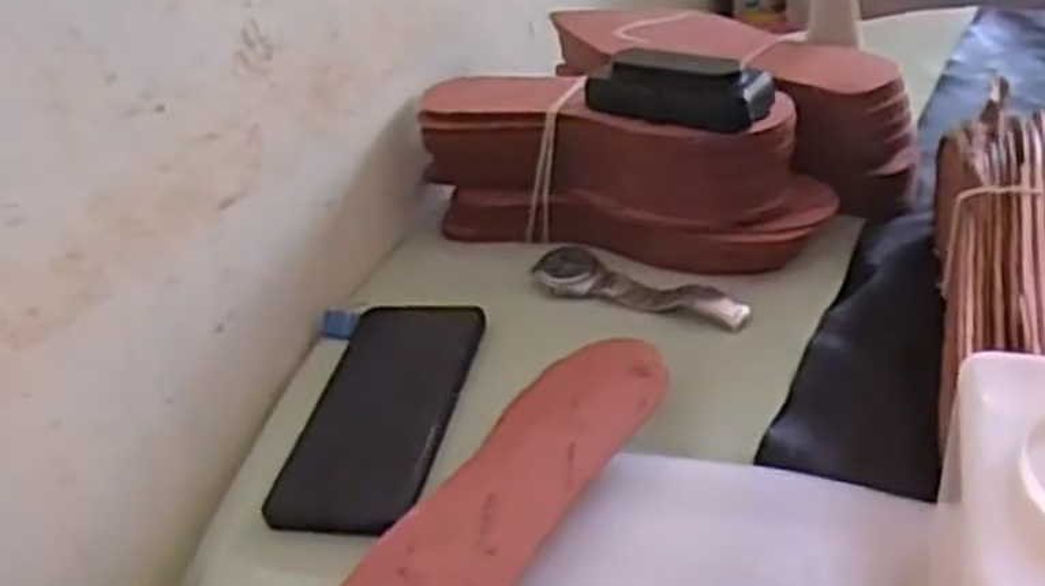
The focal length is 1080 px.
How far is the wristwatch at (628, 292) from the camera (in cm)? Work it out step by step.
Edges: (531, 268), (751, 311)
Physical span ≈ 13.2 cm
Apparent span = √((751 - 531)² + (311 - 268)²) = 224 px
Distance = focal length · physical span / apparent span = 1080 · 13.2 / 224 = 63.6 cm
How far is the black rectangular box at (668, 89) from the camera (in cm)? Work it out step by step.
Edges: (587, 76), (772, 104)
Physical span ≈ 11.0 cm
Apparent span = √((772 - 587)² + (104 - 76)²) = 187 px
Distance = focal length · physical span / apparent span = 1080 · 11.0 / 187 = 63.5 cm
